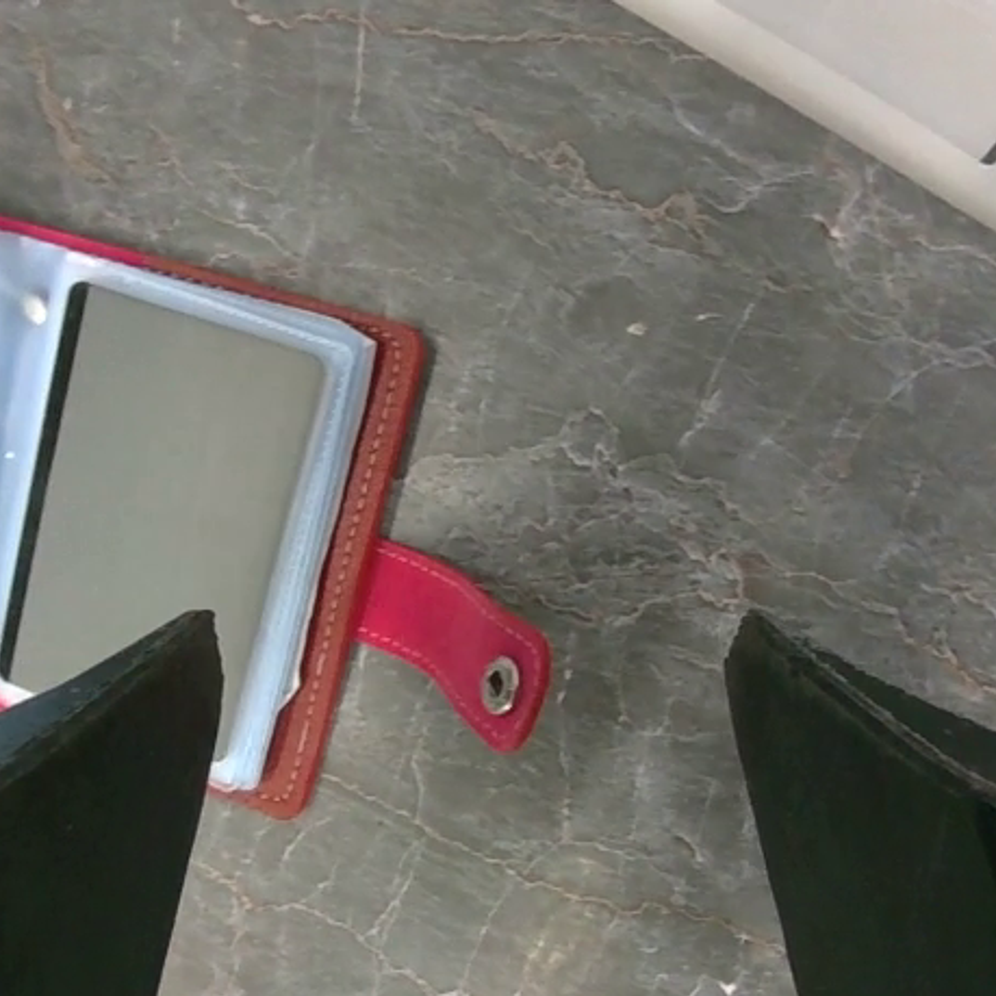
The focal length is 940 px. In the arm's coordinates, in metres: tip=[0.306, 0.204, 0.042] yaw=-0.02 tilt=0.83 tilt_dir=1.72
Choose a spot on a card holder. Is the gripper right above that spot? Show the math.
Card holder: at (389, 597)
Where the gripper would land: (506, 597)
Gap right in the picture ≈ -0.024 m
Gap up in the picture ≈ 0.000 m
Picture right, in the arm's axes = (cos(yaw), sin(yaw)) = (cos(-0.02), sin(-0.02)) = (1.000, -0.020)
Picture up, in the arm's axes = (-sin(yaw), cos(yaw)) = (0.020, 1.000)
Move = gap right × picture right + gap up × picture up = -0.024 × (1.000, -0.020) + 0.000 × (0.020, 1.000) = (-0.024, 0.000) m
New position = tip + move = (0.306, 0.204) + (-0.024, 0.000) = (0.282, 0.204) m
Distance to move = √((-0.024)² + 0.000²) = 0.024 m
Lined up (within 0.02 m)? 0.024 ≥ 0.02, so no
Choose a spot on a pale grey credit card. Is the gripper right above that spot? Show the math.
Pale grey credit card: at (185, 400)
Where the gripper would land: (506, 597)
Gap right in the picture ≈ -0.066 m
Gap up in the picture ≈ 0.039 m
Picture right, in the arm's axes = (cos(yaw), sin(yaw)) = (cos(-0.02), sin(-0.02)) = (1.000, -0.020)
Picture up, in the arm's axes = (-sin(yaw), cos(yaw)) = (0.020, 1.000)
Move = gap right × picture right + gap up × picture up = -0.066 × (1.000, -0.020) + 0.039 × (0.020, 1.000) = (-0.065, 0.040) m
New position = tip + move = (0.306, 0.204) + (-0.065, 0.040) = (0.241, 0.244) m
Distance to move = √((-0.065)² + 0.040²) = 0.076 m
Lined up (within 0.02 m)? 0.076 ≥ 0.02, so no
